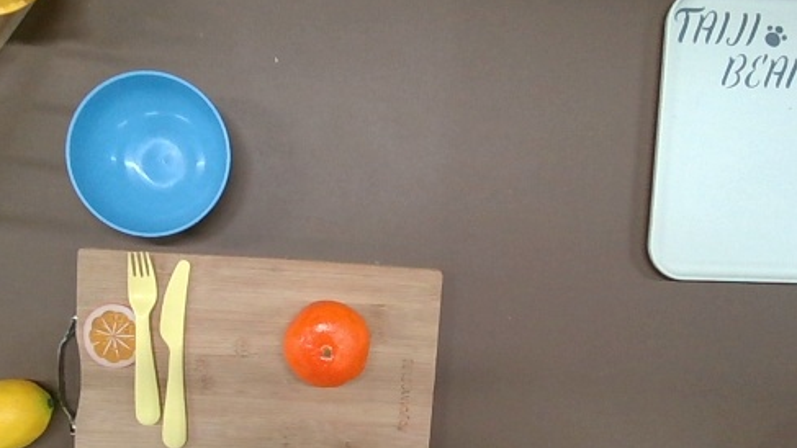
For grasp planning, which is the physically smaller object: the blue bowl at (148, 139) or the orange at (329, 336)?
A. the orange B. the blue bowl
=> A.
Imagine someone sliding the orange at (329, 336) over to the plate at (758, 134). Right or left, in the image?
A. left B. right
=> B.
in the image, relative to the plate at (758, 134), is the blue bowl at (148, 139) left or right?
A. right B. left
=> B.
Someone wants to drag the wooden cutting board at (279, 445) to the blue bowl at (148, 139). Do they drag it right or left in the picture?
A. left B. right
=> A.
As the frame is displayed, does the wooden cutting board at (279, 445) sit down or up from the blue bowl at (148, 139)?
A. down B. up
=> A.
